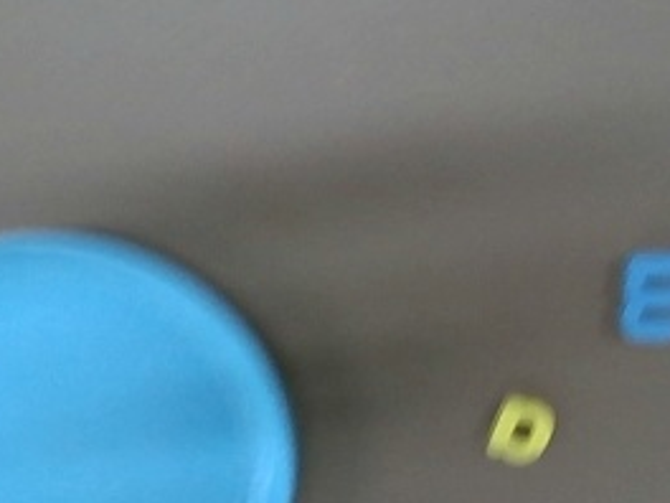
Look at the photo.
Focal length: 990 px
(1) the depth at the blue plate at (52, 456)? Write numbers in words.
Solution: sixteen inches
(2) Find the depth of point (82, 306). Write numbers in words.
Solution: sixteen inches
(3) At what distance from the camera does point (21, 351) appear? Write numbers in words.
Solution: sixteen inches
